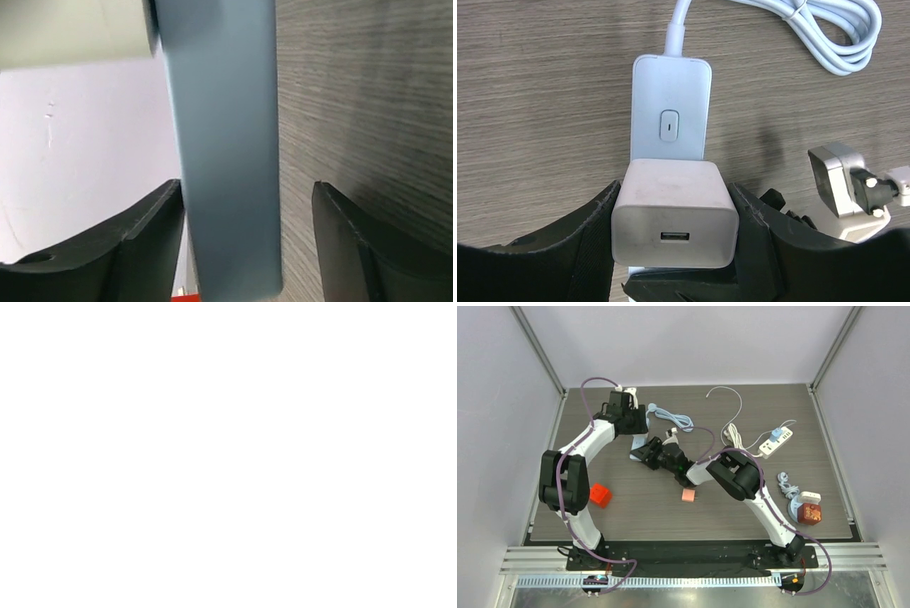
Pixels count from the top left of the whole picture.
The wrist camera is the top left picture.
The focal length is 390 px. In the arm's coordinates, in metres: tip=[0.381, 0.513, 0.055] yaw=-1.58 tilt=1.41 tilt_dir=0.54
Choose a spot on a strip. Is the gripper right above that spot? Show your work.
Strip: at (224, 103)
Where the gripper would land: (330, 190)
Offset right in the picture ~ 0.051 m, ignoring height (the point only appears left of the landing spot because of the viewpoint)
Offset up in the picture ~ 0.021 m
Picture right, in the arm's axes = (cos(yaw), sin(yaw)) = (cos(-1.58), sin(-1.58)) = (-0.009, -1.000)
Picture up, in the arm's axes = (-sin(yaw), cos(yaw)) = (1.000, -0.009)
Move = offset right * picture right + offset up * picture up = 0.051 * (-0.009, -1.000) + 0.021 * (1.000, -0.009) = (0.021, -0.051) m
New position = tip + move = (0.381, 0.513) + (0.021, -0.051) = (0.402, 0.462) m
Distance to move = sqrt(0.021**2 + (-0.051)**2) = 0.055 m
Lined up (within 0.02 m)? 0.055 >= 0.02, so no
